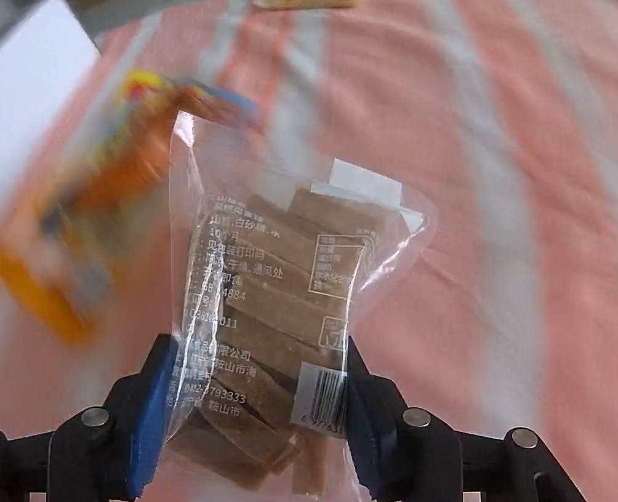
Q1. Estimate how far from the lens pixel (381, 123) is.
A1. Approx. 20.6 centimetres

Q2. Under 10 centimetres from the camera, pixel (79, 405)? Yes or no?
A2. No

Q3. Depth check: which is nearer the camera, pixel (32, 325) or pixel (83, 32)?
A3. Pixel (32, 325)

